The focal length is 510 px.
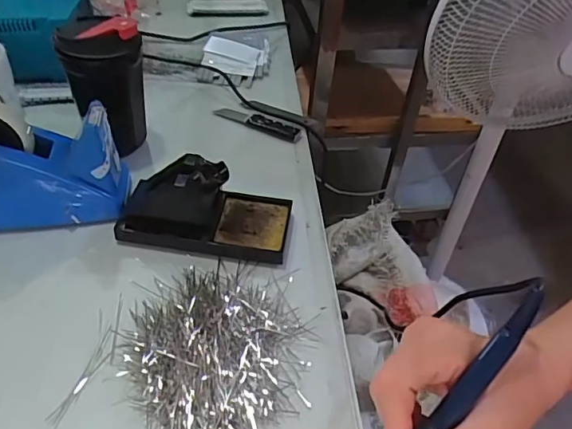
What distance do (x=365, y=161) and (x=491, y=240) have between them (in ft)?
2.293

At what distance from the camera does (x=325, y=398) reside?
386 mm

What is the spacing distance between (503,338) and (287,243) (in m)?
0.242

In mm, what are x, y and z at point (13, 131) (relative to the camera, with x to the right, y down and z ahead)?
(-241, -73, 439)

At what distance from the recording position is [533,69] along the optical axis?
2.373 ft

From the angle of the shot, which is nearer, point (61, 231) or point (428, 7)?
point (61, 231)

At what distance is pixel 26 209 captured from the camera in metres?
0.473

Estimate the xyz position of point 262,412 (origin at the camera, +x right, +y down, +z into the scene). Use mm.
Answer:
(-17, 142, 371)

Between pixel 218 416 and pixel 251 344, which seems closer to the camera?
pixel 218 416

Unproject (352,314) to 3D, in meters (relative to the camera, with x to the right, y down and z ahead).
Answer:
(0.111, 0.167, 0.867)

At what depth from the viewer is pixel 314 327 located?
42.8cm

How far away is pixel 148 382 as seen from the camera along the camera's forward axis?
37.6 centimetres

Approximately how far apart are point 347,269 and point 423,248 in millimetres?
773

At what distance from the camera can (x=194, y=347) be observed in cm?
39.3

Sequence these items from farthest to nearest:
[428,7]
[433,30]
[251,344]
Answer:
1. [428,7]
2. [433,30]
3. [251,344]

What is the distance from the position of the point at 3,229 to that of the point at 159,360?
0.730 feet

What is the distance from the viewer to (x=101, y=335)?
405mm

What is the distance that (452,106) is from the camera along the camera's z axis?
843 millimetres

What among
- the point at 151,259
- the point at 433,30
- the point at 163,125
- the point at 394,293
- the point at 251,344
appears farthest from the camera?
the point at 394,293

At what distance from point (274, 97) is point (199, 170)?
25.7 centimetres

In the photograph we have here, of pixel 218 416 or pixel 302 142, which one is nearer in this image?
pixel 218 416

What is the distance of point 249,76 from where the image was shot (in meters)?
0.704

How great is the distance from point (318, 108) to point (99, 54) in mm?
1067
